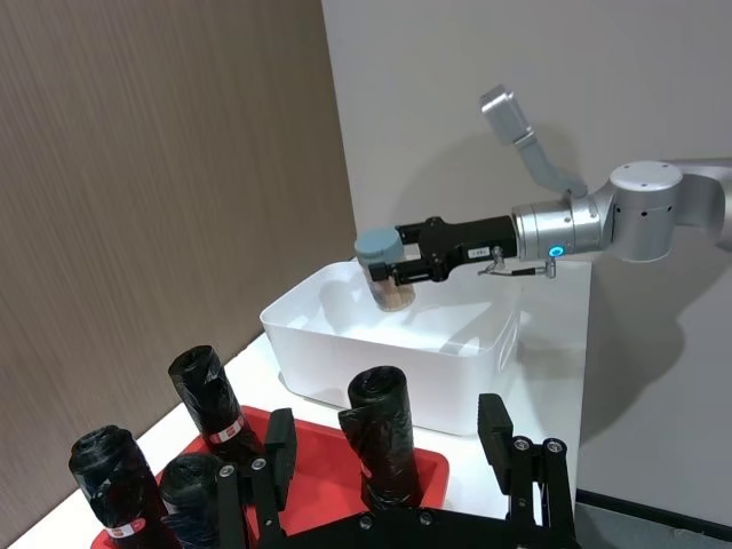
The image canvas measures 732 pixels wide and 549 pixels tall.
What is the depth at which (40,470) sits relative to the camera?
462mm

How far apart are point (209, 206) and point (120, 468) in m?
0.41

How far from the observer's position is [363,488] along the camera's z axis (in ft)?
1.19

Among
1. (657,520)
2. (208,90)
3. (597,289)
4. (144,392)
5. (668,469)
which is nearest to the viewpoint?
(144,392)

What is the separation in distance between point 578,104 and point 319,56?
48.7cm

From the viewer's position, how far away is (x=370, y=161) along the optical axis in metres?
0.96

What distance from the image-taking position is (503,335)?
489 mm

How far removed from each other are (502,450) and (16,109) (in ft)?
1.70

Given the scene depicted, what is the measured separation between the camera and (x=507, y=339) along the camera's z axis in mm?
515

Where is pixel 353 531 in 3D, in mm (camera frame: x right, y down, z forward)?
(-4, 74, 127)

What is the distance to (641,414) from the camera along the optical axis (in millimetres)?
984

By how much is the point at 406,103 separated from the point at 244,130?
0.34m

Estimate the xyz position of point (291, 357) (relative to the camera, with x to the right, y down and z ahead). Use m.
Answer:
(-0.095, 0.109, 0.557)

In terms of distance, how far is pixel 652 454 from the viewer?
101.0 centimetres

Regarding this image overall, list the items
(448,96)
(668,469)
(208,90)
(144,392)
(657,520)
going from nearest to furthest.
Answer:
(144,392) < (208,90) < (448,96) < (668,469) < (657,520)

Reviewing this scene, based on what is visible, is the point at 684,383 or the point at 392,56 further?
the point at 684,383

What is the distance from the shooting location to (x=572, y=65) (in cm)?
73.6

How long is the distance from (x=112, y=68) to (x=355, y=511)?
1.781 ft

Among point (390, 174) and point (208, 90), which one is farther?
point (390, 174)

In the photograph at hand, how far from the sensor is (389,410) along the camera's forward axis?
0.32m

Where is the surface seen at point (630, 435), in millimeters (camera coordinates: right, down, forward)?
(596, 378, 1013)

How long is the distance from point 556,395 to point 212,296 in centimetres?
48.7

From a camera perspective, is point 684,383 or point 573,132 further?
point 684,383
